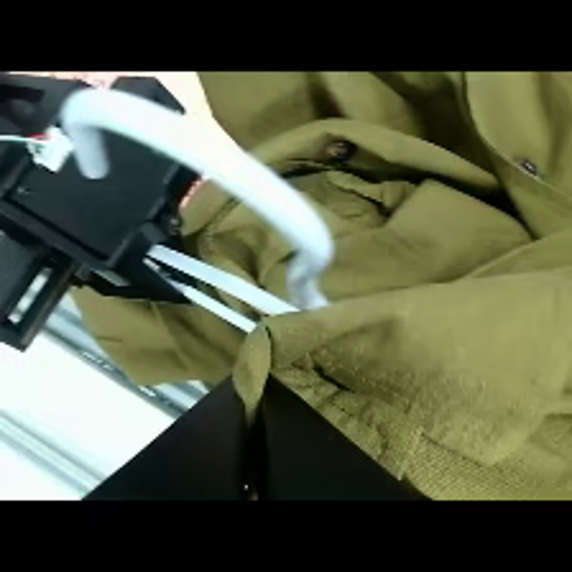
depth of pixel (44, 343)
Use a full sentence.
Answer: From the viewpoint of this photo, pixel (44, 343) is 50.8 cm away.
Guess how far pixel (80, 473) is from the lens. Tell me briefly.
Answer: The photo places pixel (80, 473) at a depth of 50.2 cm.
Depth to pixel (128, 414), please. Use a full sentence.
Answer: The estimated depth of pixel (128, 414) from the camera is 48.9 cm.
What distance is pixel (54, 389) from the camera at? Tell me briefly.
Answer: The camera sees pixel (54, 389) at a depth of 50.6 cm.
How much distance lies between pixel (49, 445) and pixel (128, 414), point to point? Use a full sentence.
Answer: A straight line from pixel (49, 445) to pixel (128, 414) would be 8.1 cm long.
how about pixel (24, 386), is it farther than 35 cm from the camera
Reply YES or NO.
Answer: YES.
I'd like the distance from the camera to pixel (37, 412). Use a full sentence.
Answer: Seen from the camera, pixel (37, 412) lies at a depth of 51.1 cm.
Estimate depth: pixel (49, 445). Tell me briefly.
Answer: Pixel (49, 445) is at a depth of 50.8 cm.
